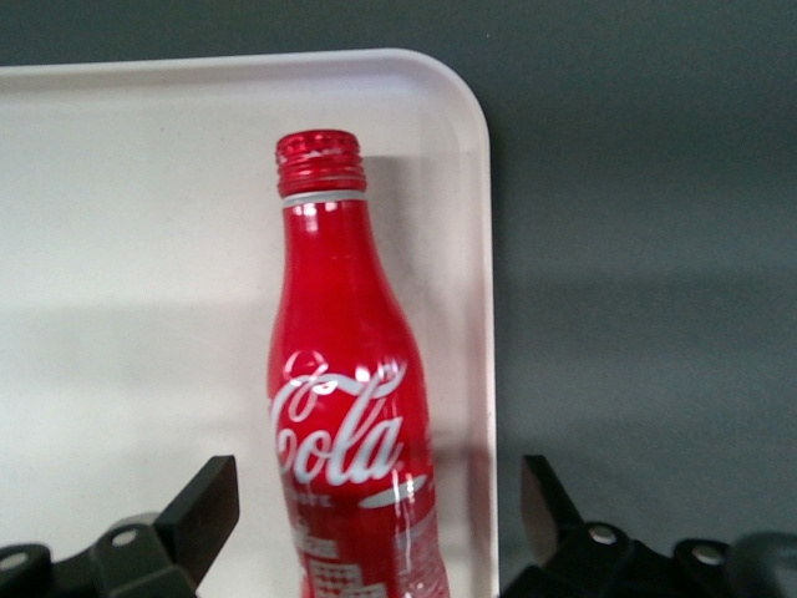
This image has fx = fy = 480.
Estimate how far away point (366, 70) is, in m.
0.18
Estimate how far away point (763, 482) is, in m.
0.19
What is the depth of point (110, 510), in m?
0.20
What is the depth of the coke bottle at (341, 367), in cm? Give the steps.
Real size ≈ 4.5 cm
Edge pixels: (268, 376), (420, 359)
Size in the image = sqrt((420 - 268)^2 + (376 - 359)^2) = 153 px
Depth = focal length * real size / size in the image = 480 * 4.5 / 153 = 14.1 cm
